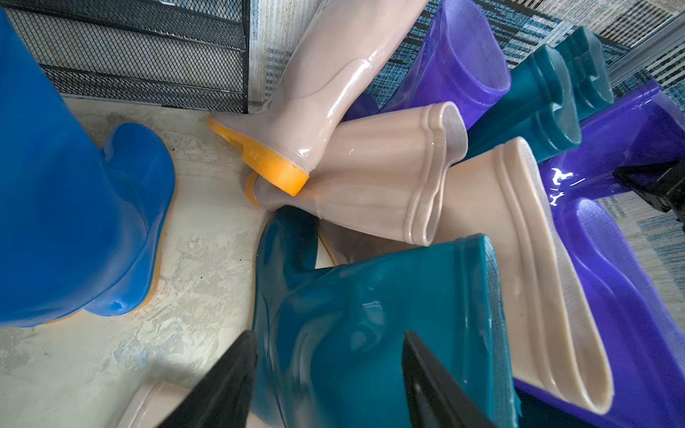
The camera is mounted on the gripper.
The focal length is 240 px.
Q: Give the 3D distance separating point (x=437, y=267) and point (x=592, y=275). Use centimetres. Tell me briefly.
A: Close to 10.2 cm.
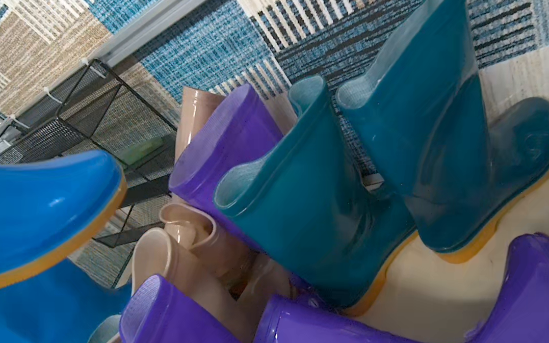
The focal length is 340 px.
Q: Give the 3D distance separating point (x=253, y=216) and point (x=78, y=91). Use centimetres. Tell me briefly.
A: Close to 46.1 cm.
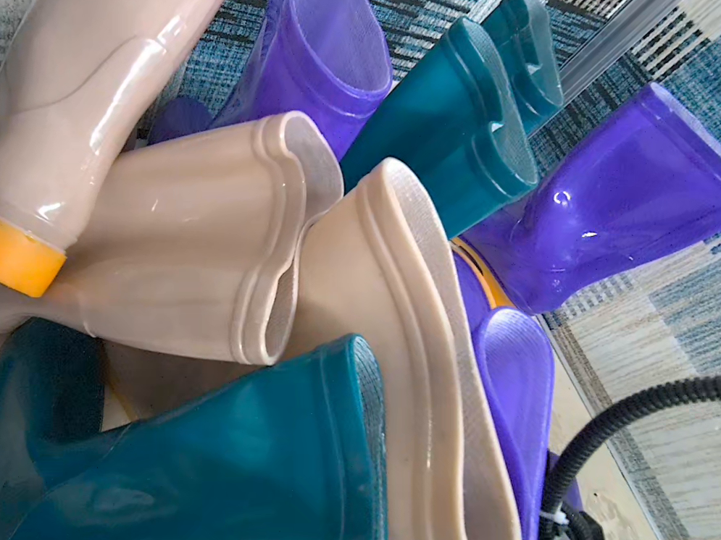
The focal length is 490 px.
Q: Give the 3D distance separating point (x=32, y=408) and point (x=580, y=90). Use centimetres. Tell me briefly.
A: Close to 82.1 cm.
